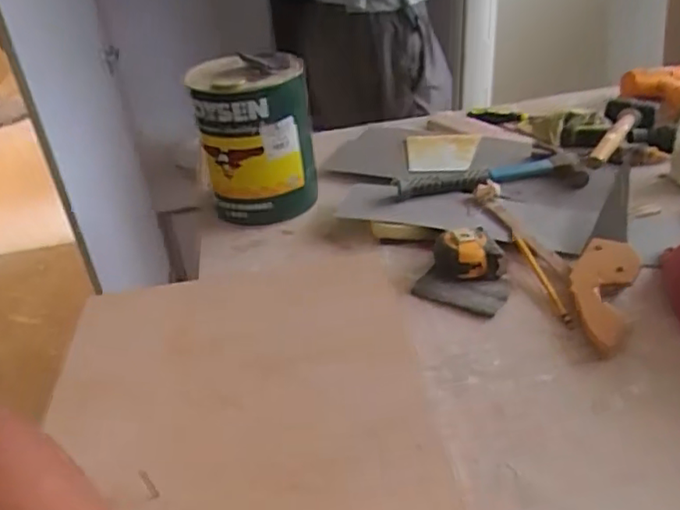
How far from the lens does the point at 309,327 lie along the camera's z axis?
678 millimetres

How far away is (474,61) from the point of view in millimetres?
1805

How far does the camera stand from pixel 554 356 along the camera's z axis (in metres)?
0.619

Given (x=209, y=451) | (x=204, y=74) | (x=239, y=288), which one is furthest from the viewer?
(x=204, y=74)

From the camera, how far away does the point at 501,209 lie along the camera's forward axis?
2.676 ft

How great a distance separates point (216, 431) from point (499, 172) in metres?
0.548

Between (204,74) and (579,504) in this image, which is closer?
(579,504)

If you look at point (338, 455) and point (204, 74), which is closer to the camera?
point (338, 455)

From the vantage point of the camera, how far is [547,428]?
1.816ft

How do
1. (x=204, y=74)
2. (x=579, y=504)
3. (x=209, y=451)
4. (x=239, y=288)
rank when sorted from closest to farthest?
(x=579, y=504) < (x=209, y=451) < (x=239, y=288) < (x=204, y=74)

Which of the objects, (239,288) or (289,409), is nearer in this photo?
(289,409)

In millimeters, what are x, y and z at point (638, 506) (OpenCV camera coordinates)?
(235, 198, 484)

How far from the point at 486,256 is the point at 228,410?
1.146 ft

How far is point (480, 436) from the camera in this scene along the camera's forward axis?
1.814 feet

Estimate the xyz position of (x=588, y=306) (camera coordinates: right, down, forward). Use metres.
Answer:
(0.265, 0.055, 0.657)

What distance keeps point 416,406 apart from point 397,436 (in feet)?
0.158

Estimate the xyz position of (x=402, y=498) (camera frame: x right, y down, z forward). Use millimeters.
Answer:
(49, 191, 482)

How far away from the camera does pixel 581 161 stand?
88.5 cm

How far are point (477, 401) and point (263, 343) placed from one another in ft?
0.758

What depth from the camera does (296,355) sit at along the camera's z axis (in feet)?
2.109

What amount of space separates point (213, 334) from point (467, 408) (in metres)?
0.283

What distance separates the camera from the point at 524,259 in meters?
0.748

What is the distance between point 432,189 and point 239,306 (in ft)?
1.089
